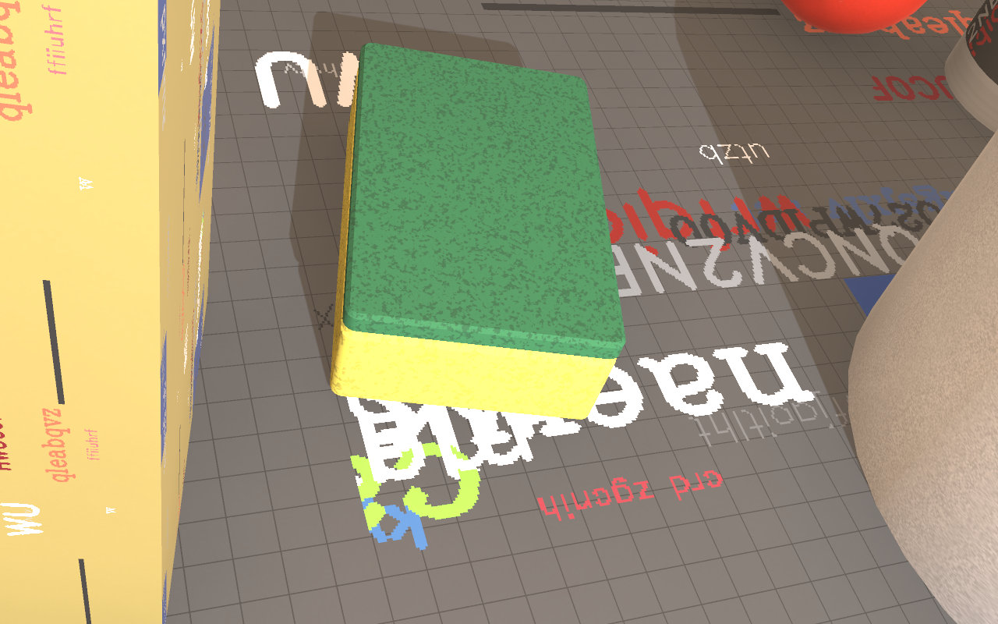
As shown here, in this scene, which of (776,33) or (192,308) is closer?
(192,308)

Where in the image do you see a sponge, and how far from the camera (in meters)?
(473, 239), 0.251 meters

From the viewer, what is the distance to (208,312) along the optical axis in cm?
25.9

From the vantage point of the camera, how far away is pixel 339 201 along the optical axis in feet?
0.963

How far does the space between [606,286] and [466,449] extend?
5.0cm

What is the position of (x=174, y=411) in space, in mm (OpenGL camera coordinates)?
(-53, -16, -175)

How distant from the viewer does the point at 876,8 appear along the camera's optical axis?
378mm

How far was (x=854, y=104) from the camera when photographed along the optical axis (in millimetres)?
383

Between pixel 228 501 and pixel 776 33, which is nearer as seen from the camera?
pixel 228 501

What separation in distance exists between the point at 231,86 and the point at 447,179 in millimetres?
89

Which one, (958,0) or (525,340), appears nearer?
(525,340)

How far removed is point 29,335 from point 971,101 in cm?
36.0

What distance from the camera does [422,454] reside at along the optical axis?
0.247 meters

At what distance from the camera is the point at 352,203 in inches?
9.88

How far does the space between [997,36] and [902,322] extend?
170 millimetres

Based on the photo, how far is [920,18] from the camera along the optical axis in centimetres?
43.6

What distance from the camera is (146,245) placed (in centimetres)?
12.2

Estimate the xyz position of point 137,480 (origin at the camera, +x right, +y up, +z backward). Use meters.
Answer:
(-0.053, -0.025, -0.159)
